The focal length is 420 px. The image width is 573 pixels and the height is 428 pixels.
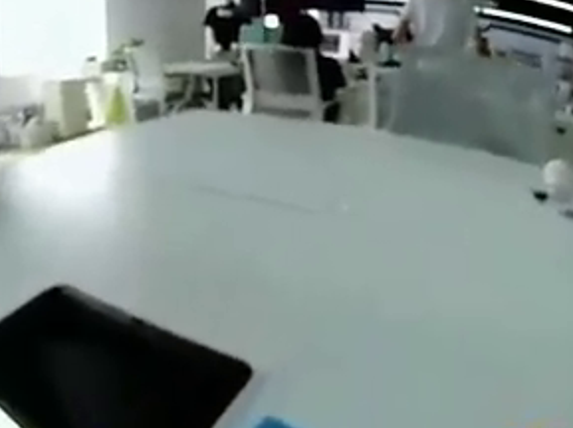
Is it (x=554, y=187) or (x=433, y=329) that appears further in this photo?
(x=554, y=187)

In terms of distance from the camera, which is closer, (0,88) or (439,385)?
(439,385)

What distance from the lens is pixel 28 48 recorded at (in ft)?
13.37

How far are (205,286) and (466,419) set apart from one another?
253 mm

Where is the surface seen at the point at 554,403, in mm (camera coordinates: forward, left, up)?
(247, -207, -136)

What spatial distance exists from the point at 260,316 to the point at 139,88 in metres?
3.75

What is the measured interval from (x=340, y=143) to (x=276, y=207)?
0.41m

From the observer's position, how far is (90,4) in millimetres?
4603

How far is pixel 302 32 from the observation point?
2.00 m

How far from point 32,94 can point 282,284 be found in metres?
5.16

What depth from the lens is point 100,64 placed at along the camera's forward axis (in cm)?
406.7

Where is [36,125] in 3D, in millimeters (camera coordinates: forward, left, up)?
(4125, 2826, 1092)

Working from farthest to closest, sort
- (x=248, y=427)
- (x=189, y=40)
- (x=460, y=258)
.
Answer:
(x=189, y=40)
(x=460, y=258)
(x=248, y=427)

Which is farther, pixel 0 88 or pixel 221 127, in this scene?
pixel 0 88

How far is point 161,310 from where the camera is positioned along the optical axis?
1.119 ft

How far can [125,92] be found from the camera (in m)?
3.71

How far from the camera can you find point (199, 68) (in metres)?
3.86

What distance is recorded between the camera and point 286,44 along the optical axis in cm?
206.1

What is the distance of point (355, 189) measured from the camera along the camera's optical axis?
646 millimetres

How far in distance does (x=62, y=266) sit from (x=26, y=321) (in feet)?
0.34

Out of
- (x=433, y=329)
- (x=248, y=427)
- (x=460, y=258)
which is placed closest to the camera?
(x=248, y=427)

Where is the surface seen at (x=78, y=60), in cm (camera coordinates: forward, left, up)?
(462.0, 259.2, 203.5)

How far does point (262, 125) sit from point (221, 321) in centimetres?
82.4
